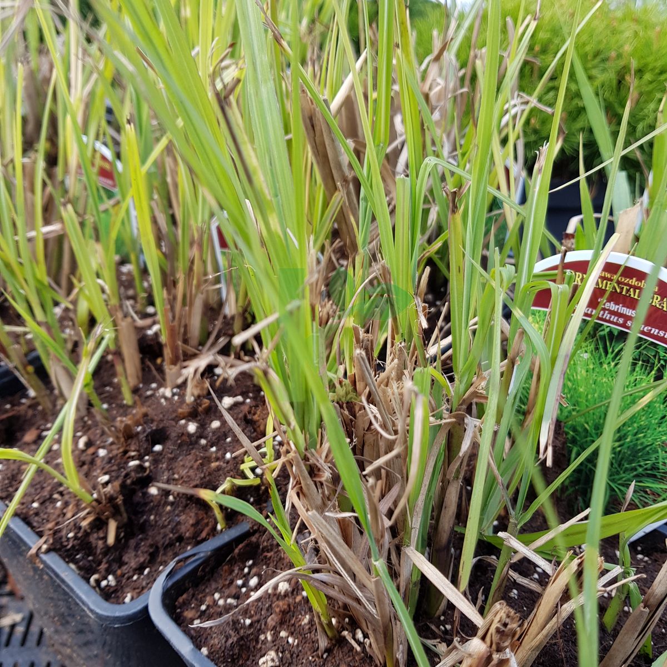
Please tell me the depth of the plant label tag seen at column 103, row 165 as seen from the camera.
approx. 78.1 centimetres
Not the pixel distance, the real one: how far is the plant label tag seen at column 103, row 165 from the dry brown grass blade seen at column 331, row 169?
approx. 33.2 centimetres
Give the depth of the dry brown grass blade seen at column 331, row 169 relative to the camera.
approx. 56.0 centimetres
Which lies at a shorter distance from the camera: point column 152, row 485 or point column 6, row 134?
point column 152, row 485
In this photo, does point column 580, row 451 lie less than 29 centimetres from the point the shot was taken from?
no
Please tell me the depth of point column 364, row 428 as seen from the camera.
approx. 47.3 centimetres
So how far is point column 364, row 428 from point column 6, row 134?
approx. 52.3 centimetres
